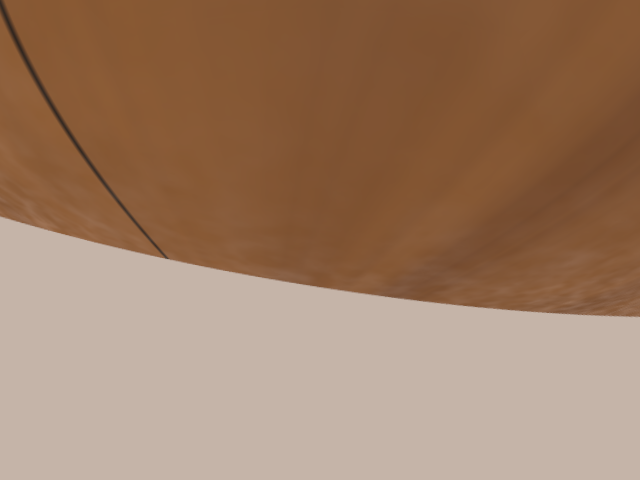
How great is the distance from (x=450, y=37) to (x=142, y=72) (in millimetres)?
152

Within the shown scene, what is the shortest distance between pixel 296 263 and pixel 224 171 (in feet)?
0.622

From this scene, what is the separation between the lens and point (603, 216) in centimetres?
17.6

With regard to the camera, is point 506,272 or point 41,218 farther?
point 41,218

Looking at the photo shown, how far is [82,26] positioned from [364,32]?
0.465 feet

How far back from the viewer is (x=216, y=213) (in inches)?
10.55

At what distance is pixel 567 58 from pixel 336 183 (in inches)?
6.44

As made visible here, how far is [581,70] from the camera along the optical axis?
83 mm

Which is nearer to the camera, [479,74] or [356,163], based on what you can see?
[479,74]

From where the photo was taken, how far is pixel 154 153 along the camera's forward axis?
0.188m

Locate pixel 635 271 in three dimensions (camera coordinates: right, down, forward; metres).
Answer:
(0.486, 0.048, 0.265)

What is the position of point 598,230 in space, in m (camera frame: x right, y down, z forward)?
(0.271, -0.009, 0.197)

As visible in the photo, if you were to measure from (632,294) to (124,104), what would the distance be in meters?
0.839

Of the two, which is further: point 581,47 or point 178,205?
point 178,205

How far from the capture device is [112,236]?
0.376 m

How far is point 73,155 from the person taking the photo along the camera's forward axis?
191mm

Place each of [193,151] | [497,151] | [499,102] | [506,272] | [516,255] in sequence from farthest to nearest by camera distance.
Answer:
[506,272] > [516,255] > [193,151] > [497,151] > [499,102]

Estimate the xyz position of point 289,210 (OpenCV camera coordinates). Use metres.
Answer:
(-0.026, -0.025, 0.248)

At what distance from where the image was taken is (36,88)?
11.7 centimetres

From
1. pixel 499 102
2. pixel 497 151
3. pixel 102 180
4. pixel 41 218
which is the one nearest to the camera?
pixel 499 102

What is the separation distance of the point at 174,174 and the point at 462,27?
21.6 centimetres

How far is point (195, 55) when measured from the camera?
11.4cm

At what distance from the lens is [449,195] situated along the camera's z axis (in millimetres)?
197
